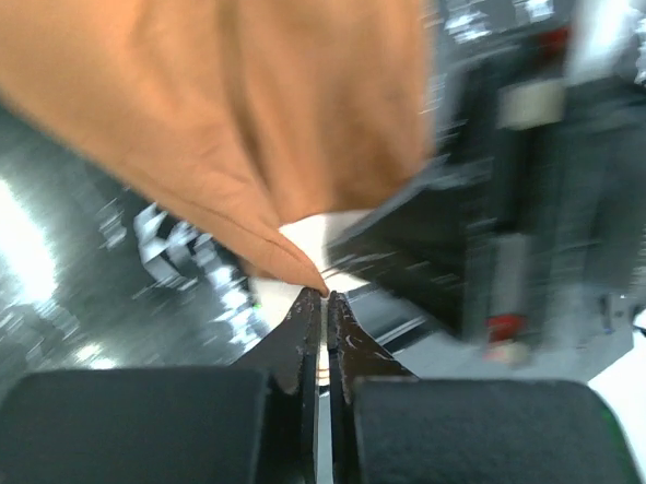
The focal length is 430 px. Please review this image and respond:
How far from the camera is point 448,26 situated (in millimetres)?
220

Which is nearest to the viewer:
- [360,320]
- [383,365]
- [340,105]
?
[383,365]

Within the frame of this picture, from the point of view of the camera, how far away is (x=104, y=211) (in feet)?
0.575

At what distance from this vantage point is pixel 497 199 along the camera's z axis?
4.43 inches

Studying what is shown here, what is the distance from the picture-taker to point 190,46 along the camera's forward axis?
0.168 m

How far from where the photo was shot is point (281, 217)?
0.190m

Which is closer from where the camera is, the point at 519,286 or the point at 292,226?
the point at 519,286

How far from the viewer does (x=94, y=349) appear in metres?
0.185

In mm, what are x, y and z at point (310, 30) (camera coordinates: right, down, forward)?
(-5, -90, 180)

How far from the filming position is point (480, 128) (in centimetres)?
10.9

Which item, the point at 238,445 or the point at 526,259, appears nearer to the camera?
the point at 238,445

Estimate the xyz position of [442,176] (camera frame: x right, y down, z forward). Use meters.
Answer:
(0.037, -0.020, 0.130)

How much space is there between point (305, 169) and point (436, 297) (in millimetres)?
81

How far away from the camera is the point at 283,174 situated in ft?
0.617

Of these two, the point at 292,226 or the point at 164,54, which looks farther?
the point at 292,226

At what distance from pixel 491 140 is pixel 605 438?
0.088 m

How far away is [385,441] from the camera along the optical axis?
31mm

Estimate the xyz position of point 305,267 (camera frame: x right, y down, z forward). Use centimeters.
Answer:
(-0.7, 1.1, 18.2)

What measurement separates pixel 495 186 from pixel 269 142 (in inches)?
4.07

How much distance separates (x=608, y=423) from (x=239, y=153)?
0.166m

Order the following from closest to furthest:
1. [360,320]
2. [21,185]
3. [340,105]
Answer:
[21,185] → [340,105] → [360,320]

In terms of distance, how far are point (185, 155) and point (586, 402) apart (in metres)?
0.163

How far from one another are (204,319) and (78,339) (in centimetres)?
5.3
